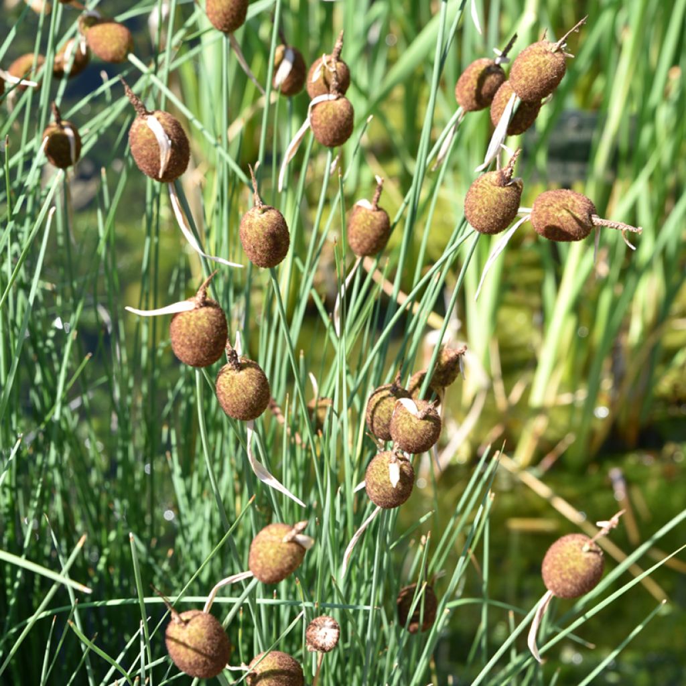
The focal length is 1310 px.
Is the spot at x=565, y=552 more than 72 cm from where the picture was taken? no
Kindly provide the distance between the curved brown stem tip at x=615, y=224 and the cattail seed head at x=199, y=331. ~15.9 cm
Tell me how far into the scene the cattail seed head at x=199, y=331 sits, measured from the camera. ~47.7 cm
